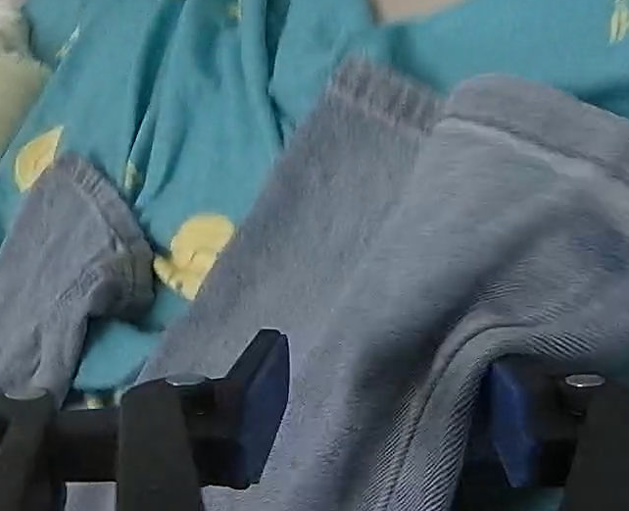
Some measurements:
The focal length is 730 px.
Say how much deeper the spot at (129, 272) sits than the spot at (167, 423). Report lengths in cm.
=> 28.3
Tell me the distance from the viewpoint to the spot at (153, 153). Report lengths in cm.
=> 42.6
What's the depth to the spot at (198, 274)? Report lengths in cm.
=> 34.3
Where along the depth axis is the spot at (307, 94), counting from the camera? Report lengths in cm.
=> 33.0
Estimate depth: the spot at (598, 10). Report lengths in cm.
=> 24.5
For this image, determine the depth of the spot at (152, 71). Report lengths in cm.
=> 50.3
